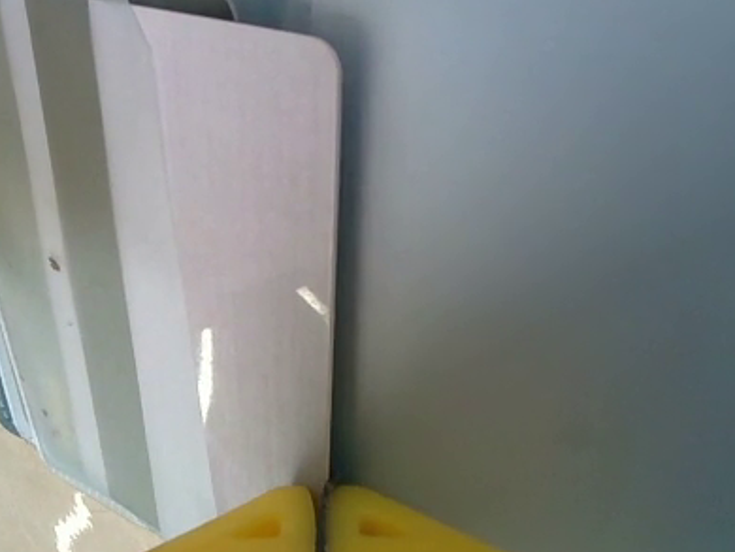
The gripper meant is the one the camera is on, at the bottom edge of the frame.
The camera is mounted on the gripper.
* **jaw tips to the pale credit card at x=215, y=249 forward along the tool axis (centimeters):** 1.1
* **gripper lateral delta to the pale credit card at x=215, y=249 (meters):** left: 0.013
